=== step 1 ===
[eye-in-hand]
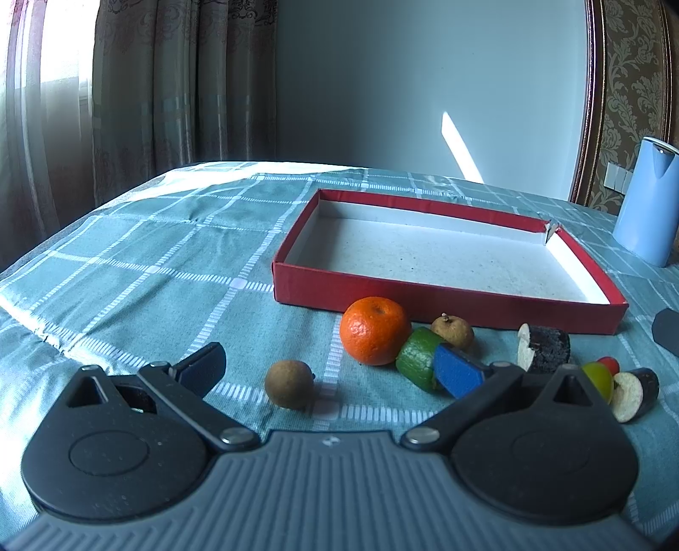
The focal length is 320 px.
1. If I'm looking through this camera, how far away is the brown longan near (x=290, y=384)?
~148 millimetres.
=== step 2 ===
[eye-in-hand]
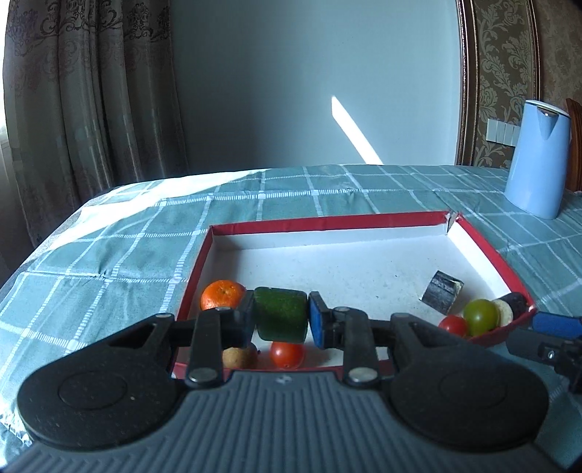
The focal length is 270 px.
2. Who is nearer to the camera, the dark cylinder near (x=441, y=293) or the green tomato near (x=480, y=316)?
The green tomato.
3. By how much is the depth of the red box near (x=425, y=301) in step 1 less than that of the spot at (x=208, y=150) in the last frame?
995 millimetres.
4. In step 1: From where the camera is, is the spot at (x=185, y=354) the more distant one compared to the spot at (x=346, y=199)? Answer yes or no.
No.
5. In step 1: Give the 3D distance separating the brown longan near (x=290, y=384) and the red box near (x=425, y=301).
~110 millimetres.
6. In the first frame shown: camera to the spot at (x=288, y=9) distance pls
~1007 millimetres.
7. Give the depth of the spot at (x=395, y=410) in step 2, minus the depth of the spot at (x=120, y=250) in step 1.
-247 millimetres.
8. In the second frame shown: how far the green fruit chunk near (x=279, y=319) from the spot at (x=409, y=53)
~1128 millimetres.
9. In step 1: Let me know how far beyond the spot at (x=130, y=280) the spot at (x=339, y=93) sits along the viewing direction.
~880 millimetres.
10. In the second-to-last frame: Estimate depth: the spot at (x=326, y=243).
~322 millimetres.
